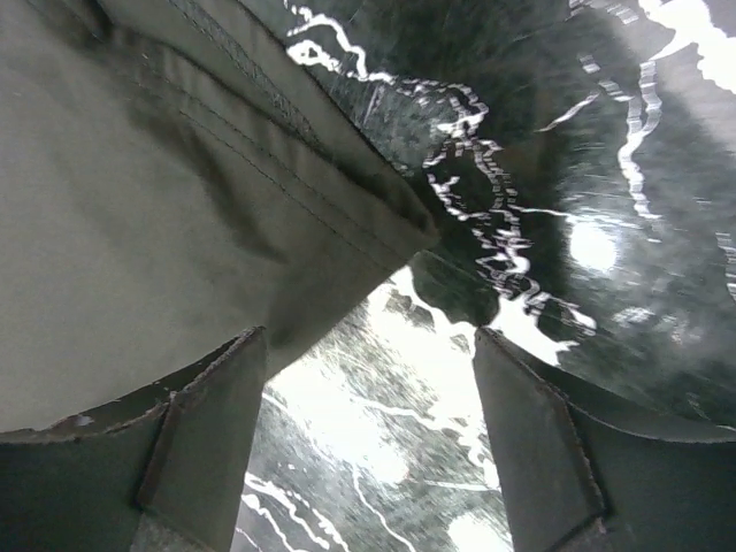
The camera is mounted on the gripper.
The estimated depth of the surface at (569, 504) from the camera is 0.078 metres.
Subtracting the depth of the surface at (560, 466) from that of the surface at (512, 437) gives 0.028 metres.
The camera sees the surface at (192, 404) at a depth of 0.090 metres.
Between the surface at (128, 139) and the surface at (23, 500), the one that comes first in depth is the surface at (23, 500).
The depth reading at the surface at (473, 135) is 0.132 metres.
